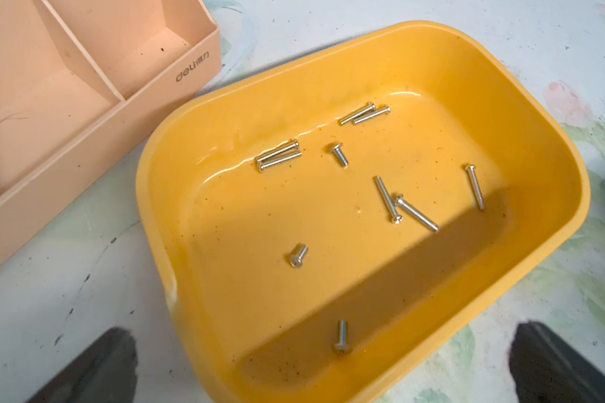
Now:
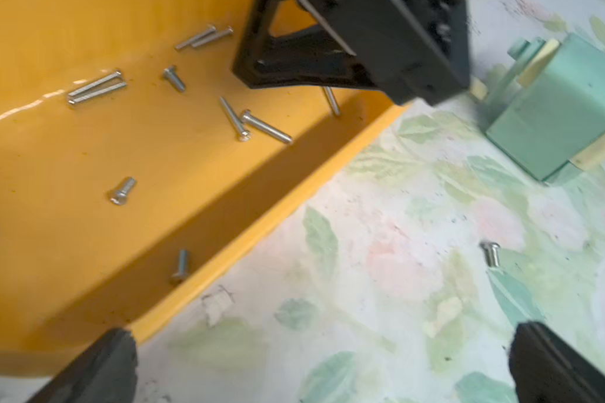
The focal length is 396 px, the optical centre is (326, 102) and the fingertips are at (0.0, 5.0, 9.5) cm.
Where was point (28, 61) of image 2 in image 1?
[237, 135]
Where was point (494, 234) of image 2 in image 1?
out of view
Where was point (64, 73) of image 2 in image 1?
[258, 143]
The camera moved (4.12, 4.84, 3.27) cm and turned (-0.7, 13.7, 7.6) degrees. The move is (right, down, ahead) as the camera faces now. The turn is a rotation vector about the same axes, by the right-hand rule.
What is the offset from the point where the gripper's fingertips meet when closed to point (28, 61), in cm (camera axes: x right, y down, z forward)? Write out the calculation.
Same point in image 1: (237, 135)
Lens distortion: small
With the camera's turn undone = (237, 135) rotated by (0.7, -13.7, -7.6) degrees = (136, 152)
Shift in x = 136 - 28 = 108 px
Pixels from centre = 136 - 326 = -190 px
Depth = (focal length * move right - pixels from centre * move ahead) / shift = (396 * 4.12 - (-190) * 3.27) / 108 = (1631.52 - (-621.3)) / 108 = 2252.82 / 108 = 20.9 cm
Right of the camera = (x - centre x) * depth / focal length = (28 - 326) * 20.9 / 396 = -15.7 cm
Down from the camera = (y - centre y) * depth / focal length = (61 - 102) * 20.9 / 396 = -2.2 cm
Offset = (right, down, depth) - fingertips = (-15.7, -2.2, 20.9) - (0.0, 5.0, 9.5) = (-15.7, -7.2, 11.4) cm
Between the fingers? no
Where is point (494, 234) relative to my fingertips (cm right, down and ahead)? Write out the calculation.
Same point in image 1: out of view, so can't triangulate
Estimated depth ≈ 25.6 cm
Right of the camera ≈ 10.9 cm
Down from the camera ≈ 7.9 cm
Offset = (right, down, depth) - fingertips = (10.9, 7.9, 25.6) - (0.0, 5.0, 9.5) = (10.9, 2.9, 16.1) cm
Between the fingers? no
